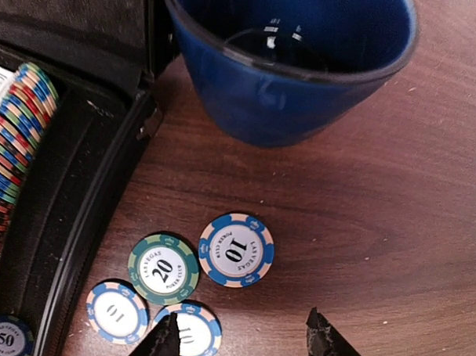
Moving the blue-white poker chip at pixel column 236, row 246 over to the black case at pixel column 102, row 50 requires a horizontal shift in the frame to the left.
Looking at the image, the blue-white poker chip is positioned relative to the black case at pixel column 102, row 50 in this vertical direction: down.
